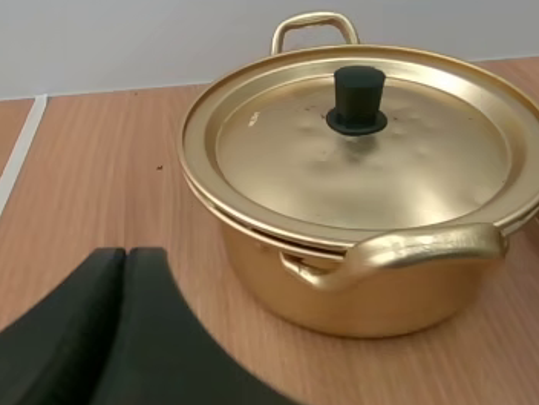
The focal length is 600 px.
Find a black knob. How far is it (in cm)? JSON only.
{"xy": [359, 97], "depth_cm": 26.5}
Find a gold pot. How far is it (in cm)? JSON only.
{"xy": [371, 214], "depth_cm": 23.5}
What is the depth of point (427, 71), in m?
0.324
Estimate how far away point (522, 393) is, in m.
0.238
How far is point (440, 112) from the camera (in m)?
0.288
